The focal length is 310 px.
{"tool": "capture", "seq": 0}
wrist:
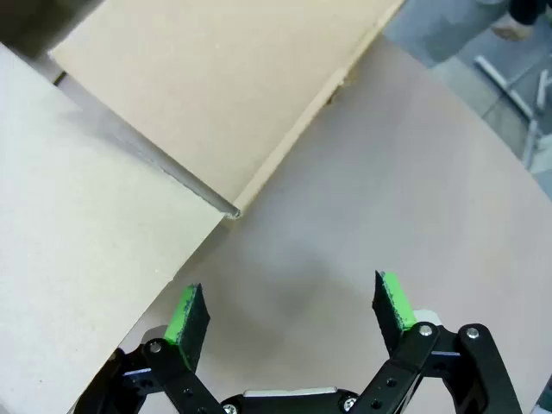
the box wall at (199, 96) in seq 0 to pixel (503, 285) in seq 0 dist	340 mm.
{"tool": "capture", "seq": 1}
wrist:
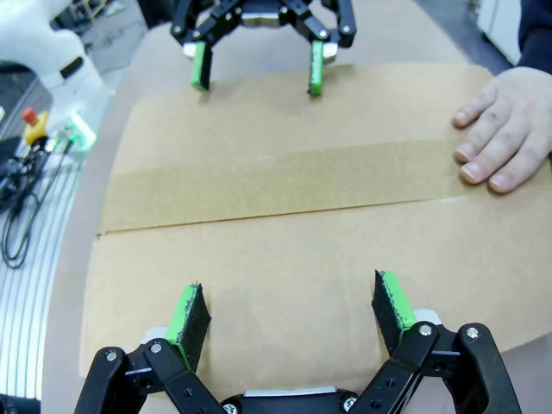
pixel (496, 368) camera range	66 mm.
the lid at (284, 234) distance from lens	171 mm.
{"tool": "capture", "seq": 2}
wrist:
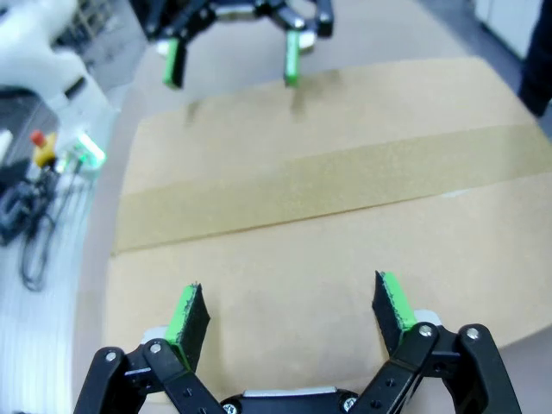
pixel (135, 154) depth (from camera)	245 mm.
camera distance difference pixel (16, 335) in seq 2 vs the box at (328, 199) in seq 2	272 mm.
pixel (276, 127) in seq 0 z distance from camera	142 mm.
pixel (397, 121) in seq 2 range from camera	212 mm.
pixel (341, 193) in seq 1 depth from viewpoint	181 mm.
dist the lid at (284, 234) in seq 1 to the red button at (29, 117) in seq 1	802 mm.
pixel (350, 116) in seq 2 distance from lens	221 mm.
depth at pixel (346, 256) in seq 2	166 mm.
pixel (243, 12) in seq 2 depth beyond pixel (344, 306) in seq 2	52 mm.
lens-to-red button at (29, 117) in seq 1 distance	594 mm.
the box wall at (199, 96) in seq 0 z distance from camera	129 mm.
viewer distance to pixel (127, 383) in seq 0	88 mm.
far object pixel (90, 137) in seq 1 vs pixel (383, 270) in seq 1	Pixel (90, 137) in seq 1.
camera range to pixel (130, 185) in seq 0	130 mm.
